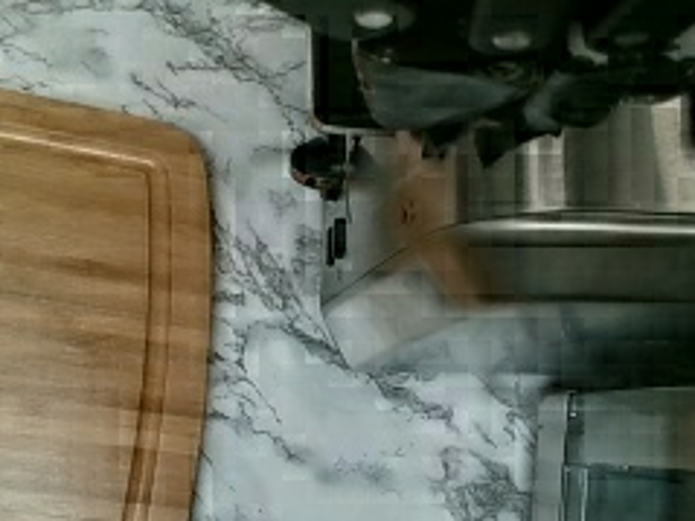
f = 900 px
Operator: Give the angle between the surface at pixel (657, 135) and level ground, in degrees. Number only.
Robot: 11
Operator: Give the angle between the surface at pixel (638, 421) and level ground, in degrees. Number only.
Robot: 89
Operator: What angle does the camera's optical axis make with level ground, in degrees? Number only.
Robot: 72
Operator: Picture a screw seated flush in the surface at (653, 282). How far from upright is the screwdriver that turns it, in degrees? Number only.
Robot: 34
